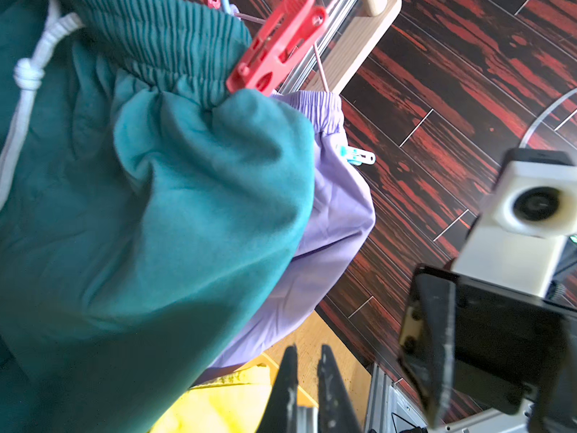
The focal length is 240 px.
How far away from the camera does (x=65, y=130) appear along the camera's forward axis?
174 mm

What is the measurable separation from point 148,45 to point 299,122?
82mm

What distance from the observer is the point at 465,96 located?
552 millimetres

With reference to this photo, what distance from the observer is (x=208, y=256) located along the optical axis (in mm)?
105

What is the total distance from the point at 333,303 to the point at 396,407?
28.96 inches

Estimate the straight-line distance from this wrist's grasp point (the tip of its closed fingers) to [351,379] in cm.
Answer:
65.0

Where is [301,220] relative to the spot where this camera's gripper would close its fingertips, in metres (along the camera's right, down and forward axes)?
(0.000, -0.050, 0.008)

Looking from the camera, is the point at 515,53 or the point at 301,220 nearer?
the point at 301,220

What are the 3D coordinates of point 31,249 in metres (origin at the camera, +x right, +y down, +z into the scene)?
(-0.165, 0.020, 0.167)

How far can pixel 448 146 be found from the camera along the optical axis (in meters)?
0.577

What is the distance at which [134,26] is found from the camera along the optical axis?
12.0cm

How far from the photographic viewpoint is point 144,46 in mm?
122

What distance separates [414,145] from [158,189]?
2.132ft

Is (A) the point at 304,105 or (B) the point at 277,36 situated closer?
(B) the point at 277,36

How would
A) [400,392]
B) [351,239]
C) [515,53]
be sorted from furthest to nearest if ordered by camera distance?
[400,392], [515,53], [351,239]

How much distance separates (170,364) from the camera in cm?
12.9

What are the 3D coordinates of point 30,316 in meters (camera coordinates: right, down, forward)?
(-0.154, 0.056, 0.154)

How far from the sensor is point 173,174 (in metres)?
0.115

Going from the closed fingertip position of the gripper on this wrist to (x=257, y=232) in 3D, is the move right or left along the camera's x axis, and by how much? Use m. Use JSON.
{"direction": "left", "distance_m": 0.019}

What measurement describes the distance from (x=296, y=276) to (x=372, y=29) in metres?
0.326

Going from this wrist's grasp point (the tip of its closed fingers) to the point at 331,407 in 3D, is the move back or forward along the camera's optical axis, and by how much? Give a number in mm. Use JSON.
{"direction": "back", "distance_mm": 33}

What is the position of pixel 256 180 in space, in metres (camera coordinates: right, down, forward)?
(-0.013, -0.014, 0.102)

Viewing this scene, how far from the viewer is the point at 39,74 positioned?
15.3cm

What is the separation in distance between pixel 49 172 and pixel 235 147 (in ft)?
0.516

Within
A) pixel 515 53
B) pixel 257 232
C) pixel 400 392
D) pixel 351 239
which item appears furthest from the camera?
pixel 400 392

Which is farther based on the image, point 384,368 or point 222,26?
point 384,368

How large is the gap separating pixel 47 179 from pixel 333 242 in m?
0.243
